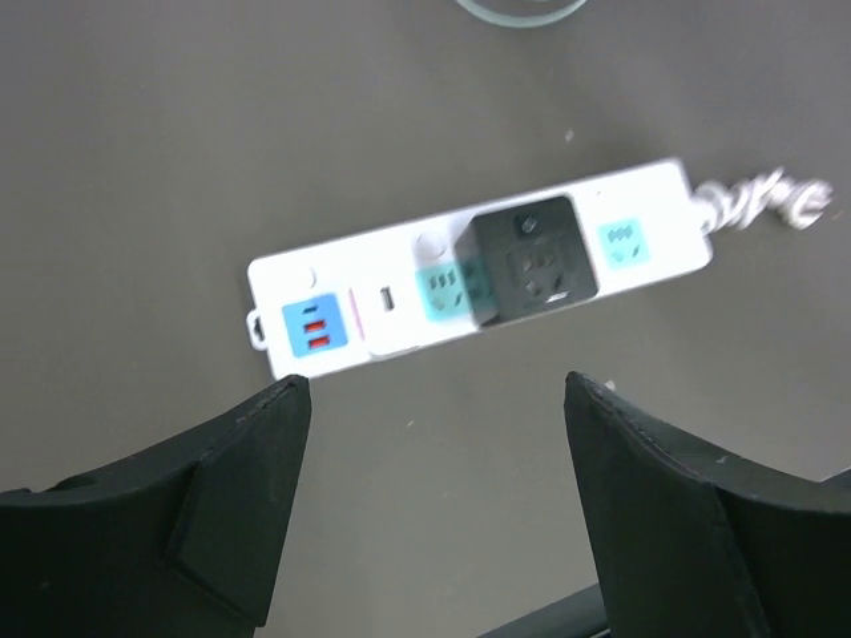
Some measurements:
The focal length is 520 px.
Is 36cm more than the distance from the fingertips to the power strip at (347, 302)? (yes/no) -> yes
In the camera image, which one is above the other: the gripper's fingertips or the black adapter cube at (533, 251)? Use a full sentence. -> In the camera image, the black adapter cube at (533, 251) is above the gripper's fingertips.
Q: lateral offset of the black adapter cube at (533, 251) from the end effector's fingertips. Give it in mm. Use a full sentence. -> To be in line with the black adapter cube at (533, 251), the fingertips should slide 52mm to the right.
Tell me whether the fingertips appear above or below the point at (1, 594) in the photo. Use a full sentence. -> In the photo, the fingertips are above the point at (1, 594).
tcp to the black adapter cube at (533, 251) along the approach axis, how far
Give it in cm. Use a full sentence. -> Along where the gripper points, the separation between its tips and the black adapter cube at (533, 251) is 12.4cm.
